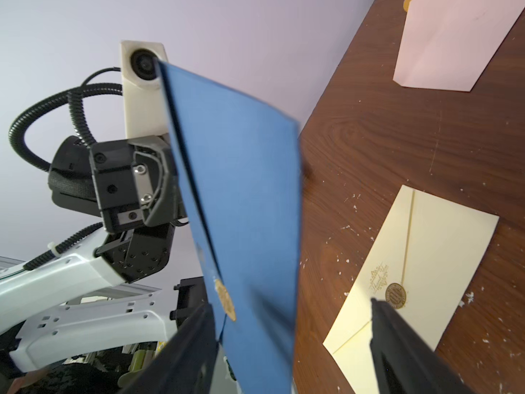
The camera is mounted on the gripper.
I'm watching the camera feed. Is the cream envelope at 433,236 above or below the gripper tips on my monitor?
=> above
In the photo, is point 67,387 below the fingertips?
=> yes
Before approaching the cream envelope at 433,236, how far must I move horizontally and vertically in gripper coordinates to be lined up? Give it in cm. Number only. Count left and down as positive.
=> (-17.4, 9.7)
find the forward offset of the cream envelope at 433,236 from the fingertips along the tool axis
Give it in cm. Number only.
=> 16.3
